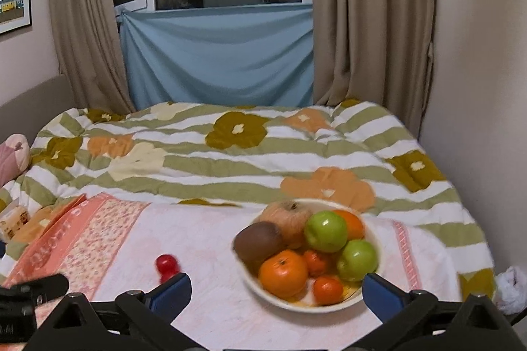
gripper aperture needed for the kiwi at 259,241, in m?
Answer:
0.060 m
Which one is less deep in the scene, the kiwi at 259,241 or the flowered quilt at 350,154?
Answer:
the kiwi
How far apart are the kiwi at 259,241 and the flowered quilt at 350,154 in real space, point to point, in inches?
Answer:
26.3 in
